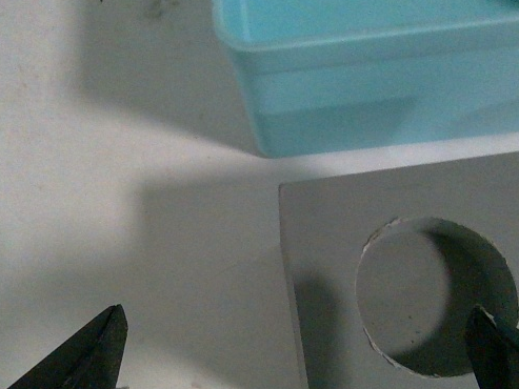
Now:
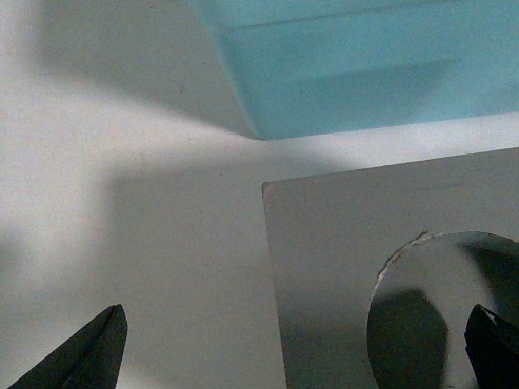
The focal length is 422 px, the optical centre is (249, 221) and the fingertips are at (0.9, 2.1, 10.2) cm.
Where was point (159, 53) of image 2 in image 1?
[182, 86]
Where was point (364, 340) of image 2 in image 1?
[355, 297]
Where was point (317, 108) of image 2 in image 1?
[315, 133]
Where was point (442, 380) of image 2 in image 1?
[411, 327]
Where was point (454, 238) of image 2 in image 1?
[417, 222]
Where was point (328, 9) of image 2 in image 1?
[326, 63]
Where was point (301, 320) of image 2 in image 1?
[308, 283]
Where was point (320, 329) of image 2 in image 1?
[323, 290]
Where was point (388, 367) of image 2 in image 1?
[372, 318]
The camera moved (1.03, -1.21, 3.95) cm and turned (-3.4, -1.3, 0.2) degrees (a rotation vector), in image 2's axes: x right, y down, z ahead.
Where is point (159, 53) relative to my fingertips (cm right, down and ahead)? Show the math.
In image 1: (182, 86)
Lens distortion: small
With the camera's turn undone = (182, 86) rotated by (3.4, 1.3, -0.2) degrees = (190, 59)
Shift in x = 190 - 159 = 31 px
Pixels from centre = 190 - 249 = -59 px
Depth = (focal length * move right - pixels from centre * move ahead) / shift = (422 * 1.03 - (-59) * 3.95) / 31 = (434.66 - (-233.05)) / 31 = 667.71 / 31 = 21.5 cm
Right of the camera = (x - centre x) * depth / focal length = (159 - 249) * 21.5 / 422 = -4.6 cm
Down from the camera = (y - centre y) * depth / focal length = (53 - 221) * 21.5 / 422 = -8.6 cm
From the fingertips = (right, down, depth) - fingertips = (-4.6, -8.6, 21.5) - (0.9, 2.1, 10.2) = (-5.5, -10.7, 11.3) cm
Would closing now pinch that exact spot? no
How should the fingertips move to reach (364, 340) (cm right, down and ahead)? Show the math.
In image 1: (355, 297)
Lens distortion: small
With the camera's turn undone = (355, 297) rotated by (3.4, 1.3, -0.2) degrees = (364, 271)
Shift in y = 271 - 340 = -69 px
Pixels from centre = 271 - 221 = 50 px
Depth = (focal length * move down - pixels from centre * move ahead) / shift = (422 * (-1.21) - 50 * 3.95) / (-69) = (-510.62 - 197.5) / (-69) = -708.12 / (-69) = 10.3 cm
Right of the camera = (x - centre x) * depth / focal length = (364 - 249) * 10.3 / 422 = 2.8 cm
Down from the camera = (y - centre y) * depth / focal length = (340 - 221) * 10.3 / 422 = 2.9 cm
From the fingertips = (right, down, depth) - fingertips = (2.8, 2.9, 10.3) - (0.9, 2.1, 10.2) = (1.9, 0.8, 0.1) cm
Would closing now pinch that exact spot? yes
